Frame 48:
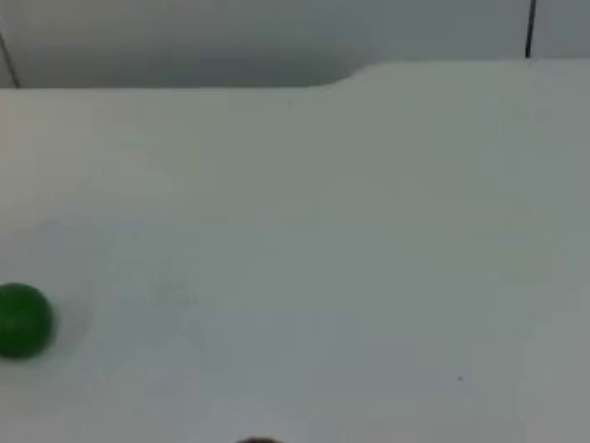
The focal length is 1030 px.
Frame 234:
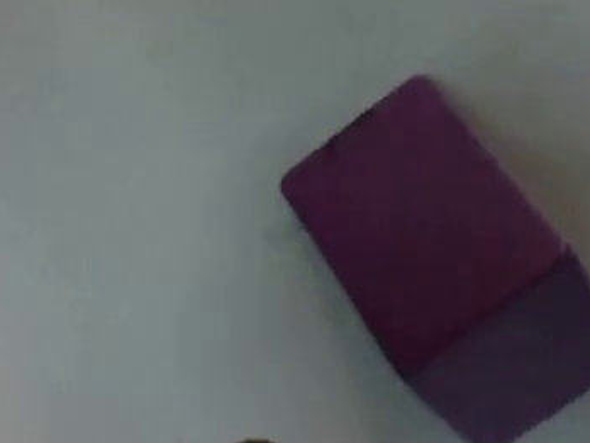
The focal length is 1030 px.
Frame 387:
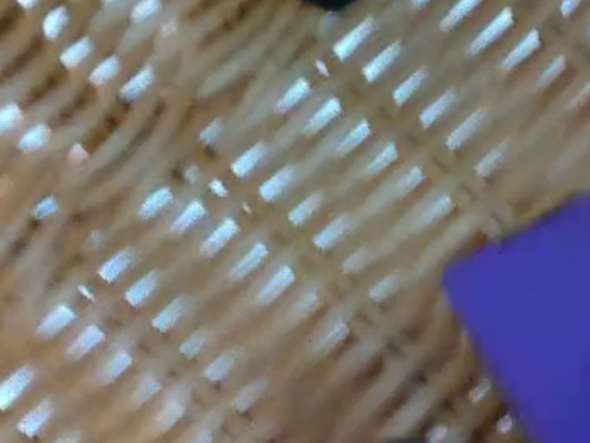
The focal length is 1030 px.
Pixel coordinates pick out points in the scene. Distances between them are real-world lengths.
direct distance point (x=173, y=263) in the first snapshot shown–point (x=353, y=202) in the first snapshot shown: 125 mm
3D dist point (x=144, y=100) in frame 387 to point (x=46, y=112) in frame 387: 14 mm
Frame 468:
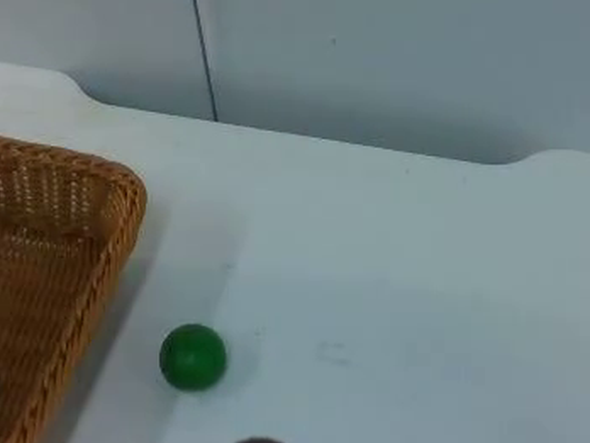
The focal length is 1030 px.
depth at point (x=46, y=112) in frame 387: 153 mm
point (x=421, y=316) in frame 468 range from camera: 719 mm
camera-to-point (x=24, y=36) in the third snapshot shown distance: 151 mm
